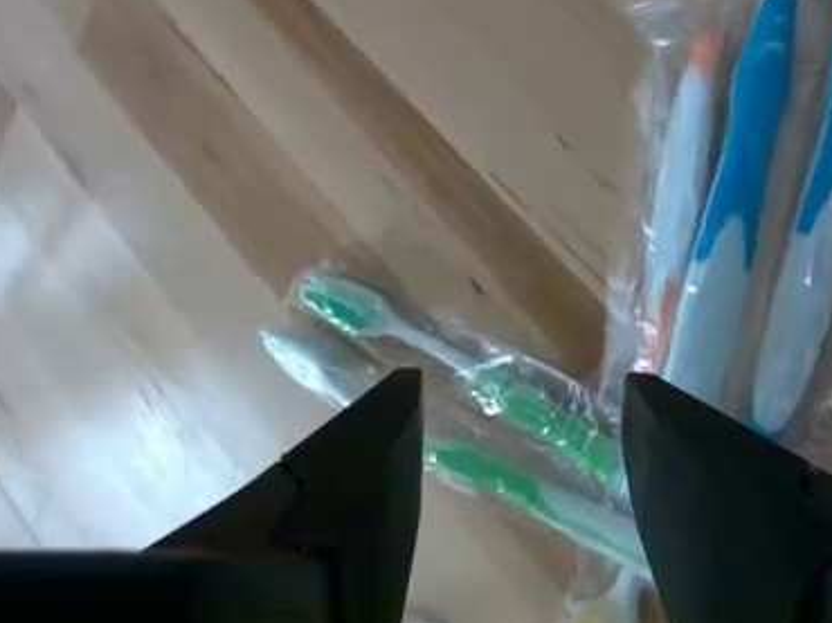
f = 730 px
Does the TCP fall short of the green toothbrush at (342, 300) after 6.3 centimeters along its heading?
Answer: yes
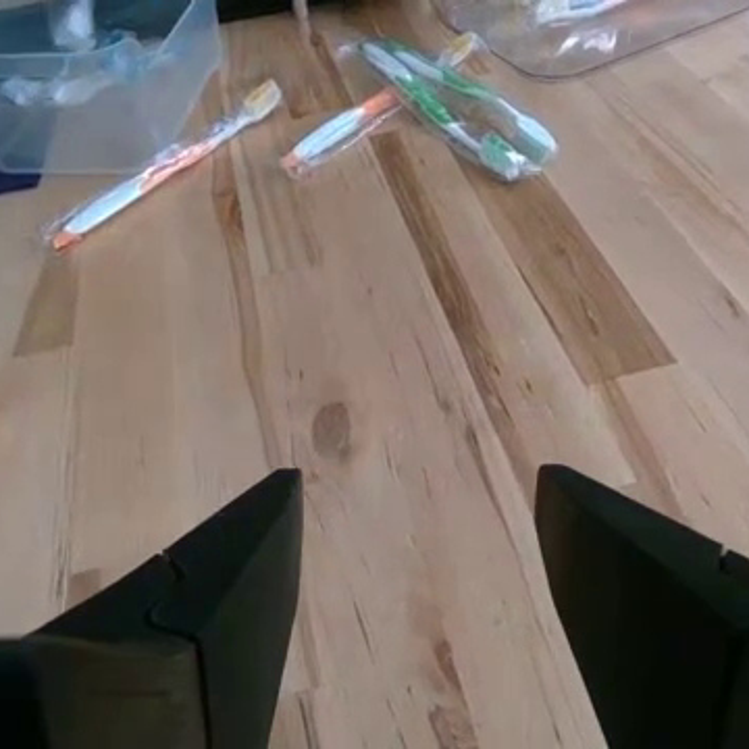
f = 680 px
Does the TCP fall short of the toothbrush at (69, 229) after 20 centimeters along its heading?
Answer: yes
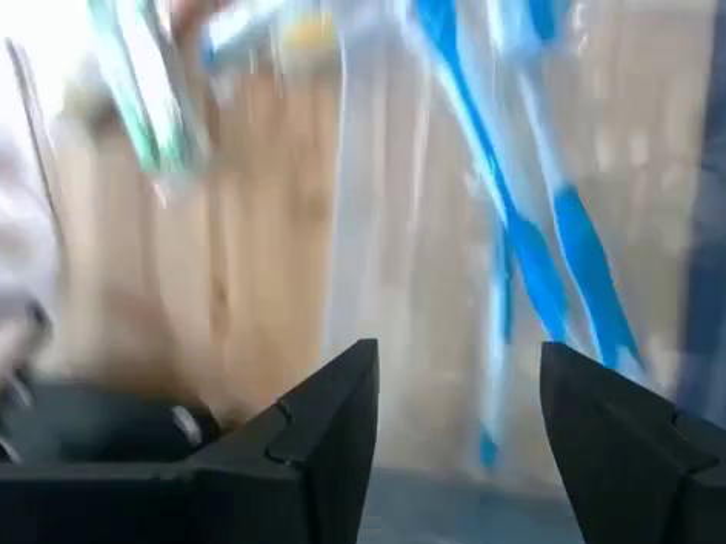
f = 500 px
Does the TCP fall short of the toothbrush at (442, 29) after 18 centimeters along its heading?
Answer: no
